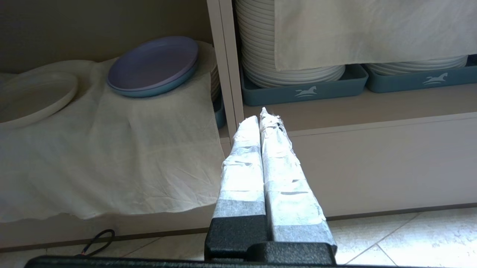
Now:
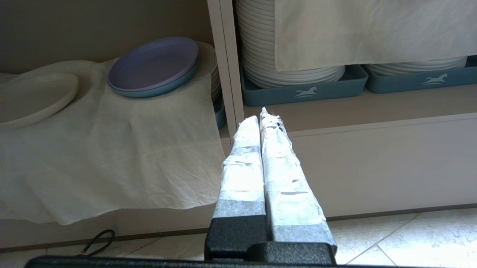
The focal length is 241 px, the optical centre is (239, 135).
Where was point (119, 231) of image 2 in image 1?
[118, 231]
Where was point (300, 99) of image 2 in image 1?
[300, 99]
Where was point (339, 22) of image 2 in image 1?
[339, 21]
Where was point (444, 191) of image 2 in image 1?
[444, 191]
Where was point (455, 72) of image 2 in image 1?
[455, 71]
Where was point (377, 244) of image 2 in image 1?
[377, 243]
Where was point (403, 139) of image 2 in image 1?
[403, 139]
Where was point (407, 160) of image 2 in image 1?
[408, 159]
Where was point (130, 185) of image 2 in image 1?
[130, 185]
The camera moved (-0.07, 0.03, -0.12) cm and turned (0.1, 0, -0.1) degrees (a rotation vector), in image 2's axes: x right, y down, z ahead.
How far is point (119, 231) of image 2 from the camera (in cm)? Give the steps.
Match in image 1: (118, 231)
Lens distortion: small
Without the rotation = (118, 231) rotated by (-0.1, 0, 0.1) degrees = (118, 231)
Shift in x = 118 − 119 = -1 px, too small to triangulate
Estimated depth ≈ 67.8 cm
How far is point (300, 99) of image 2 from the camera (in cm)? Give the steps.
Match in image 1: (300, 99)
Lens distortion: small
Without the rotation = (300, 99) rotated by (-0.1, 0, 0.1) degrees = (300, 100)
Shift in y = 100 − 99 = 1 px, too small to triangulate
Estimated depth ≈ 50.2 cm
